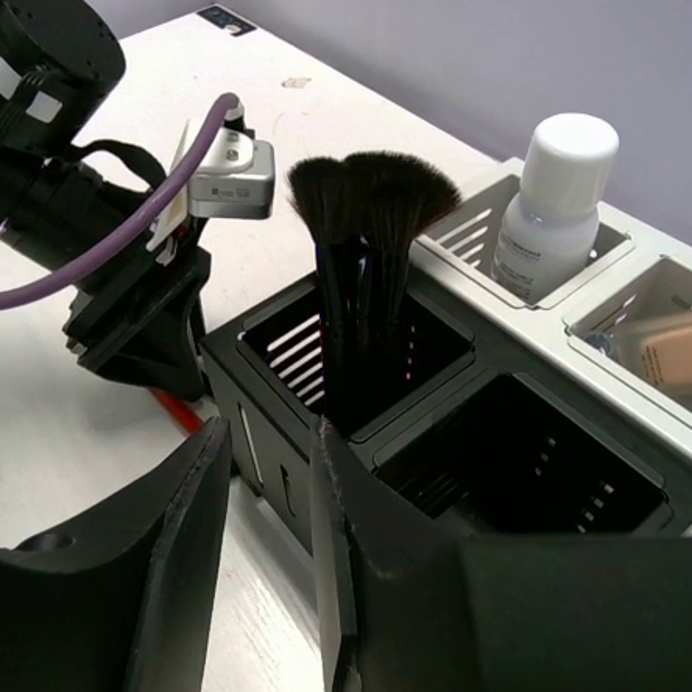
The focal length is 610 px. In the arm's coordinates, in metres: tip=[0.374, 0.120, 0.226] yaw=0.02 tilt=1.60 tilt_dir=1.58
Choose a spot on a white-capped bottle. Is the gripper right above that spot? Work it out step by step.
White-capped bottle: at (549, 229)
Where the gripper would land: (310, 668)
Offset right in the picture ≈ 0.119 m
Offset up in the picture ≈ 0.144 m
Picture right, in the arm's axes = (cos(yaw), sin(yaw)) = (cos(0.02), sin(0.02)) = (1.000, 0.020)
Picture up, in the arm's axes = (-sin(yaw), cos(yaw)) = (-0.020, 1.000)
Move = offset right × picture right + offset up × picture up = 0.119 × (1.000, 0.020) + 0.144 × (-0.020, 1.000) = (0.116, 0.146) m
Target = tip + move = (0.374, 0.120) + (0.116, 0.146) = (0.490, 0.266) m
Length of the move = √(0.116² + 0.146²) = 0.186 m
Lined up (within 0.02 m)? 0.186 ≥ 0.02, so no
